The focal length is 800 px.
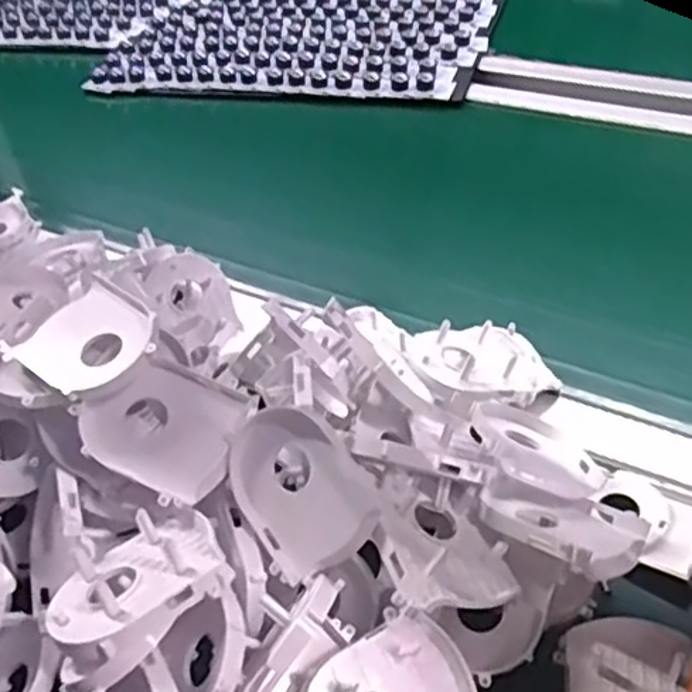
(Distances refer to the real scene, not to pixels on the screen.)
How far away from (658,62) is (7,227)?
3.316 ft

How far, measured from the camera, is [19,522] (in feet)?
1.58

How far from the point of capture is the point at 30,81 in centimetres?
111.2

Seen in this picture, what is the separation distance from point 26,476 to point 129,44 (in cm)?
72.9

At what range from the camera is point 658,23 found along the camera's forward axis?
120.8 centimetres

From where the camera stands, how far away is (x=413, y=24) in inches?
38.47

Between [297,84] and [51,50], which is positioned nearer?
[297,84]

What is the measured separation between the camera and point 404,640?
0.38 m

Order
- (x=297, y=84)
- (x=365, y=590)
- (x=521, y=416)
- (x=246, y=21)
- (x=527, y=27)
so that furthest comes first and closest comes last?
(x=527, y=27) > (x=246, y=21) > (x=297, y=84) > (x=521, y=416) > (x=365, y=590)

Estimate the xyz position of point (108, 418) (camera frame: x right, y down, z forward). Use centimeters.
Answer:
(-12.7, 3.8, 42.6)

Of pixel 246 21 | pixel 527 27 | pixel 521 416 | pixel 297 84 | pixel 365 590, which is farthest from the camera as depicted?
pixel 527 27

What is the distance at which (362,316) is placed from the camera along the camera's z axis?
592mm

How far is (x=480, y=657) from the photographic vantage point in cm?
39.6

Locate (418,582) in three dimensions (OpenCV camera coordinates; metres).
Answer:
(0.034, 0.110, 0.374)

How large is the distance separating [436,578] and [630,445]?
20.8 cm

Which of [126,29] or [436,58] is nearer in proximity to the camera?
[436,58]

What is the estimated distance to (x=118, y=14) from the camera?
3.558 ft

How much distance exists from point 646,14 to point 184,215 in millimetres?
761

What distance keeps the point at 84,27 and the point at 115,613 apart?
921 mm

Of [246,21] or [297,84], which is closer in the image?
[297,84]

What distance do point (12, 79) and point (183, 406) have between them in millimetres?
911

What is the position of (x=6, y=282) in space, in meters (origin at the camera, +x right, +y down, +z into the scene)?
(-0.219, -0.041, 0.516)

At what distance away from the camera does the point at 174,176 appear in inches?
40.94
